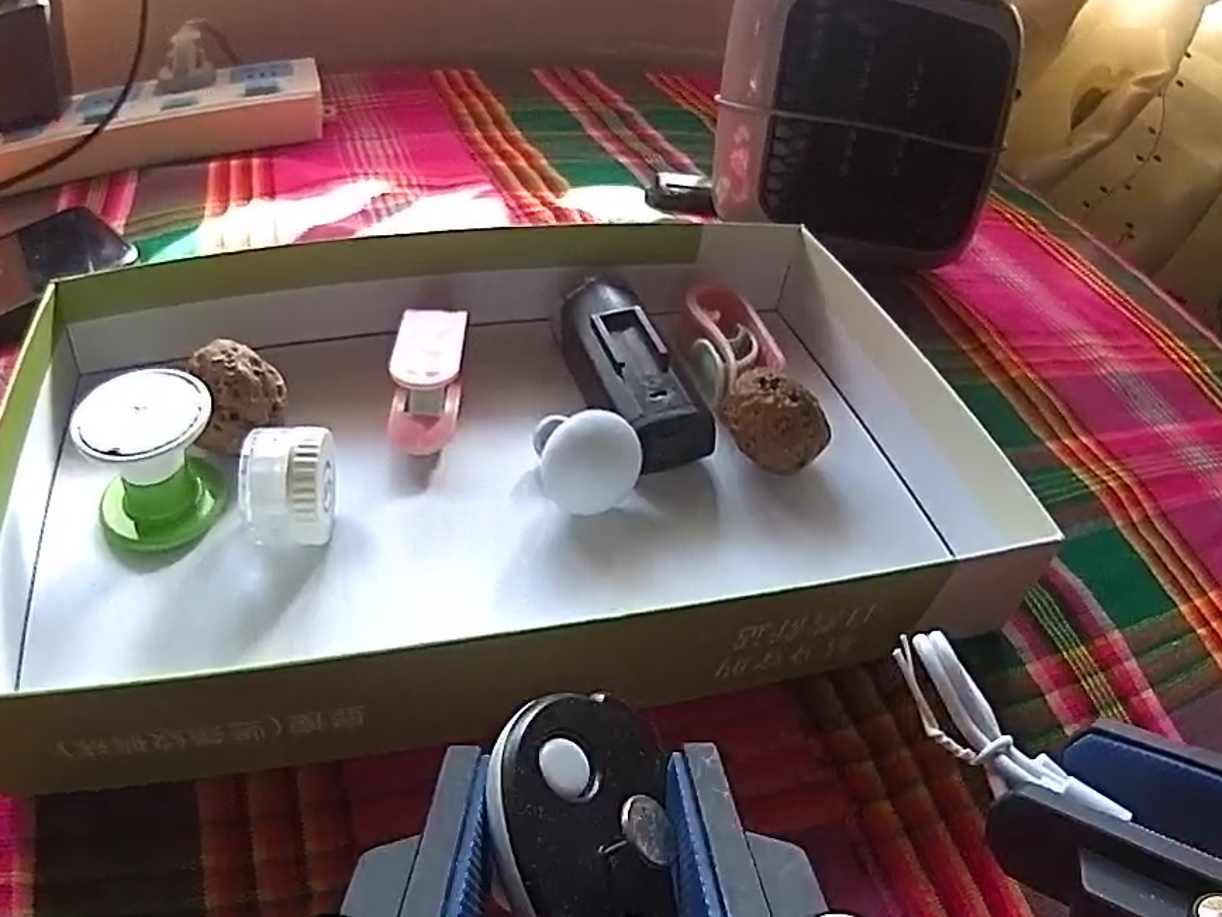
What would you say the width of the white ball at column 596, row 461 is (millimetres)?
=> 26
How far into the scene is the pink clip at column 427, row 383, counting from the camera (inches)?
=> 8.1
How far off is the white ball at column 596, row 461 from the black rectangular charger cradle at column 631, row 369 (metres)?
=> 0.036
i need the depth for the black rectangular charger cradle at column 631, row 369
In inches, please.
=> 8.9
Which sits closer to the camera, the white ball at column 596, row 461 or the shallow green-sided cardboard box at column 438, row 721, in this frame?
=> shallow green-sided cardboard box
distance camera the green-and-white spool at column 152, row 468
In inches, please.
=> 7.1
